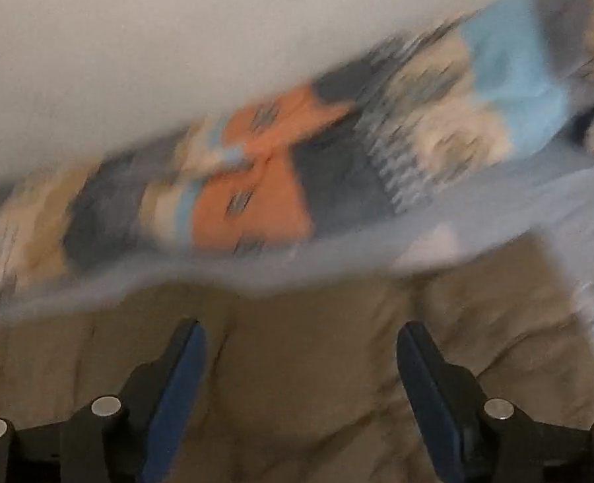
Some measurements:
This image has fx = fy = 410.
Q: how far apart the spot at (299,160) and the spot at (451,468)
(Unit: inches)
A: roughly 20.8 in
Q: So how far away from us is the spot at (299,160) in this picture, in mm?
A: roughly 571 mm
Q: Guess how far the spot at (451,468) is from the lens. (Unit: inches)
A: roughly 2.7 in
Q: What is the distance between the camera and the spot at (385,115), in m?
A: roughly 0.574 m
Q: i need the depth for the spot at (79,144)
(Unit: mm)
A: roughly 998 mm
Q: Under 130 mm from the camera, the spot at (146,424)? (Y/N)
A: Y
